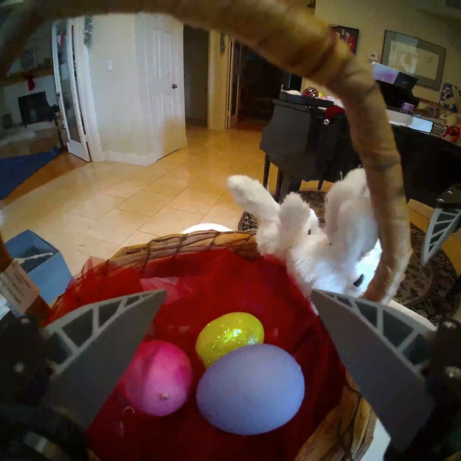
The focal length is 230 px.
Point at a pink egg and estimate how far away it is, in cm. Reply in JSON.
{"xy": [158, 376], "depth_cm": 10.2}
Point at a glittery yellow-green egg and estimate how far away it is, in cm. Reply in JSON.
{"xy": [230, 335], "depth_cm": 12.3}
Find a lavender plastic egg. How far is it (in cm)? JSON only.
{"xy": [250, 387], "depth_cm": 8.9}
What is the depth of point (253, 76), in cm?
398.4
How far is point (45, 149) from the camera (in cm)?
316.3
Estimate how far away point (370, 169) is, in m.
0.07
